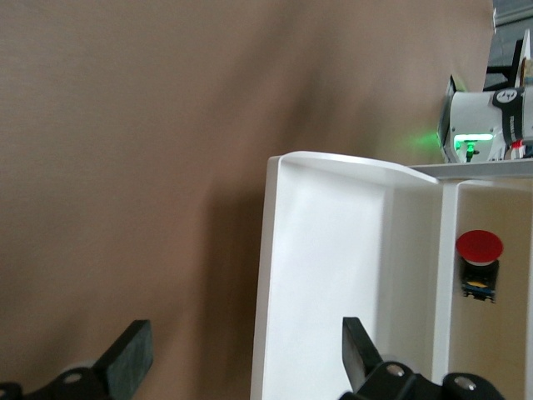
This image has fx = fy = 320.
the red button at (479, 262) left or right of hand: right
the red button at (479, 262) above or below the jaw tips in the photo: above
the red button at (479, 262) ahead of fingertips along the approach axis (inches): 5.2
